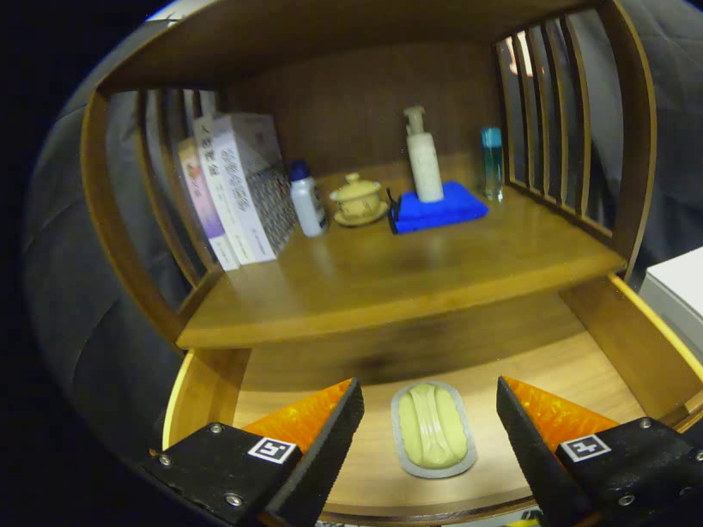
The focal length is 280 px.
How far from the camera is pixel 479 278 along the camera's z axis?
25.4cm

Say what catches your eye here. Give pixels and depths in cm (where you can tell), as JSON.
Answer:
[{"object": "drawer", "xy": [626, 348], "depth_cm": 17.7}, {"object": "counter", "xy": [402, 275], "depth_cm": 29.6}, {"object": "soap dish", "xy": [432, 431]}]

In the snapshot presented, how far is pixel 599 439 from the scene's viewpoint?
0.140 feet

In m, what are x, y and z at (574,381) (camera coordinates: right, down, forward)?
(0.232, 0.154, 0.208)

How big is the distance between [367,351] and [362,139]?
1.330ft

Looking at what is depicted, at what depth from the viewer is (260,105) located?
42.9 cm

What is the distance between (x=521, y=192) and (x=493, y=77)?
0.893 ft

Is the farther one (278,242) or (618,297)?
(278,242)

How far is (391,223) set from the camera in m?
0.406

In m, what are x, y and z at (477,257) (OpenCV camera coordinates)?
(0.137, -0.007, 0.286)

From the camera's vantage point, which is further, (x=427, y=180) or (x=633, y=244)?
(x=427, y=180)

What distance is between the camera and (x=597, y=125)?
59.7 centimetres

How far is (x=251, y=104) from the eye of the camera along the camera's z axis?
16.82 inches

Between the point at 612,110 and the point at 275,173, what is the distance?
1099 millimetres

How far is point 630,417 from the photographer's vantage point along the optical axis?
0.132 meters

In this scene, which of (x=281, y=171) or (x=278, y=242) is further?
(x=281, y=171)

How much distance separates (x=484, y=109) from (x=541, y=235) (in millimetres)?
322

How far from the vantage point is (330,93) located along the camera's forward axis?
416 millimetres
